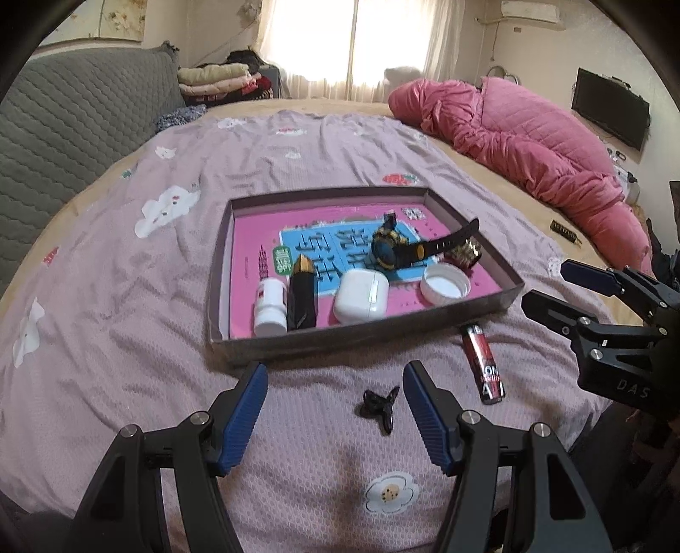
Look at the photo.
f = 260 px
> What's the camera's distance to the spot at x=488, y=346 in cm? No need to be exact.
21 cm
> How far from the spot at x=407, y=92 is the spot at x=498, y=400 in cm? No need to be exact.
119 cm
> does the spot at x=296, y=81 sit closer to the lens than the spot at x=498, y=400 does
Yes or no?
no
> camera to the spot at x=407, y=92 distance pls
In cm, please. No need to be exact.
84 cm
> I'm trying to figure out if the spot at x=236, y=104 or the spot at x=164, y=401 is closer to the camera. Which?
the spot at x=164, y=401
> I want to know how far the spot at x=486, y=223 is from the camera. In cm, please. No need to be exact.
38 cm
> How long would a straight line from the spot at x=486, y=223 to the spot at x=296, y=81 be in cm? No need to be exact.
271 cm
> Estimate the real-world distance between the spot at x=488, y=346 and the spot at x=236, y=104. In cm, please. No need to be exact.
178 cm
